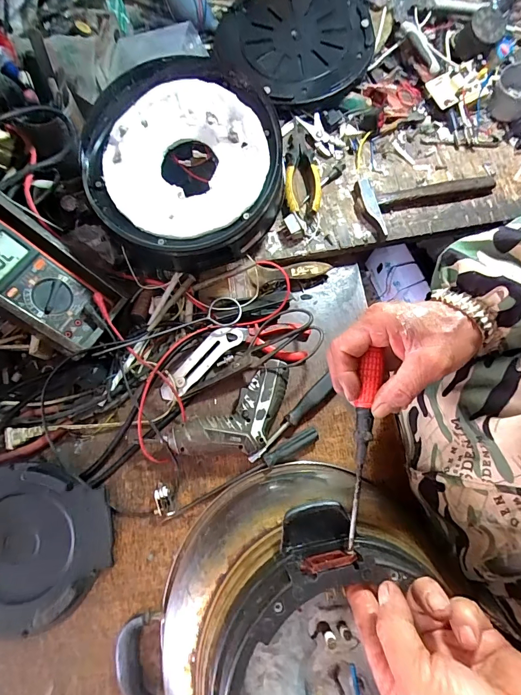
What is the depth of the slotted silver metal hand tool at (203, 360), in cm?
51.5
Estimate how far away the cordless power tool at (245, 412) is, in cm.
48.8
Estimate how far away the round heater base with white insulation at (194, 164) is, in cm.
49.1
